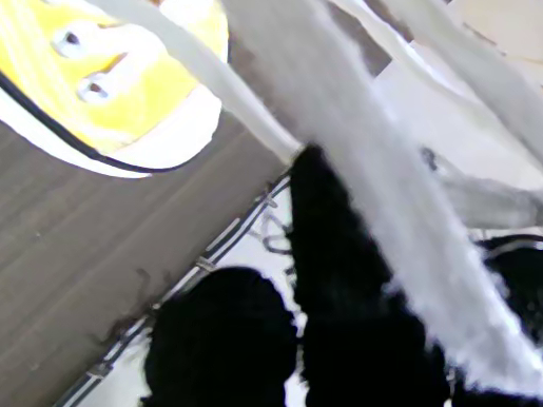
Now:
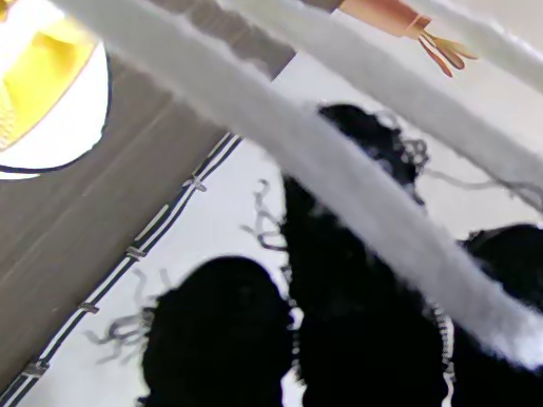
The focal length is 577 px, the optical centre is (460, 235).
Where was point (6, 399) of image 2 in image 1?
[70, 397]
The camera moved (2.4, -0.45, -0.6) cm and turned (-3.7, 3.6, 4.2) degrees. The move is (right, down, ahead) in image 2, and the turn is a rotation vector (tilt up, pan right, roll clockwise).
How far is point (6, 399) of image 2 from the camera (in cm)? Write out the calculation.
Match in image 1: (70, 397)
Lens distortion: too large to triangulate
Estimated depth ≈ 37.4 cm
